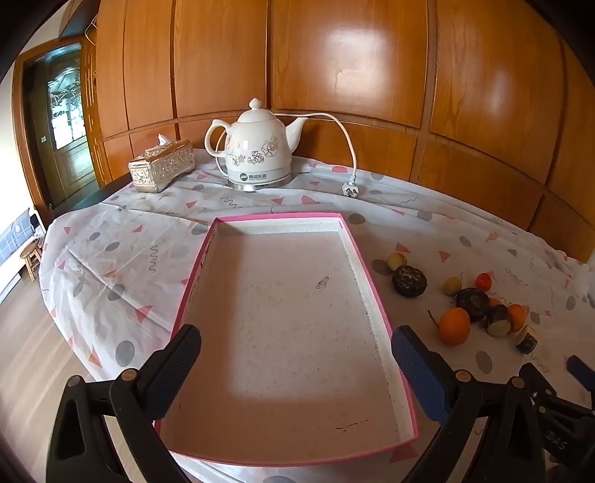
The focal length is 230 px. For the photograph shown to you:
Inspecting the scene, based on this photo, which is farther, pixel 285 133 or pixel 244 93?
pixel 244 93

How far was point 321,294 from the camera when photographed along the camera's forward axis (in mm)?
246

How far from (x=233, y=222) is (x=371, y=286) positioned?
0.21 meters

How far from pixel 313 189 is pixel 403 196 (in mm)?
199

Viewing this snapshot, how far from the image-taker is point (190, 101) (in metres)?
0.55

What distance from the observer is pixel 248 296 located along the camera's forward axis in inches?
9.55

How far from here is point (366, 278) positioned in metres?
0.23

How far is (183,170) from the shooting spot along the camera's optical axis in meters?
0.55

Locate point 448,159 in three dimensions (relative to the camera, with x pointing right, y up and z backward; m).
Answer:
(0.349, 0.228, -0.399)

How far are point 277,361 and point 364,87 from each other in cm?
53.5

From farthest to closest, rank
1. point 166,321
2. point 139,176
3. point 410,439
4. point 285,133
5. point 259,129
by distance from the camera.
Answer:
point 139,176 → point 285,133 → point 259,129 → point 166,321 → point 410,439

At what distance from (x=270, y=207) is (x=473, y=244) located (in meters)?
0.39

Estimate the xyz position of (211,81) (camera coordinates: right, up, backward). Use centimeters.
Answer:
(-24.9, 52.3, -48.6)

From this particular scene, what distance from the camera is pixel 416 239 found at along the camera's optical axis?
0.34 meters

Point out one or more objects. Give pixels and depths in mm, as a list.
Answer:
- tissue box [161, 165]: 475 mm
- white ceramic electric kettle [257, 148]: 407 mm
- shallow pink-rimmed tray [297, 334]: 208 mm

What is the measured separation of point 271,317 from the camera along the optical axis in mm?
222

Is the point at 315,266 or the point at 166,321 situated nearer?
the point at 166,321

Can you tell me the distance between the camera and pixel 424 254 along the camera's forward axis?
31.5cm
